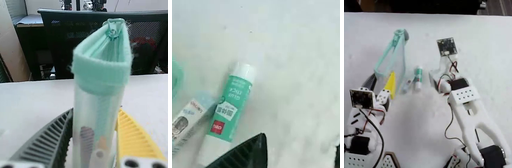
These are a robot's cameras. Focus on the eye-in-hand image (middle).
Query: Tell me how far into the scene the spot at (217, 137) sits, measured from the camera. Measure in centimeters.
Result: about 19.7 cm
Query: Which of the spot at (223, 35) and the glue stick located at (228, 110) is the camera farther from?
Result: the spot at (223, 35)
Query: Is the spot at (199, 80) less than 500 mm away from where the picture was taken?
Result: yep
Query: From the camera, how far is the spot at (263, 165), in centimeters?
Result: about 13.3 cm
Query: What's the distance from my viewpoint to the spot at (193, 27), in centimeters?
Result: about 25.2 cm
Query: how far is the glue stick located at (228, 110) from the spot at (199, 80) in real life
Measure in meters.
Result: about 0.048 m
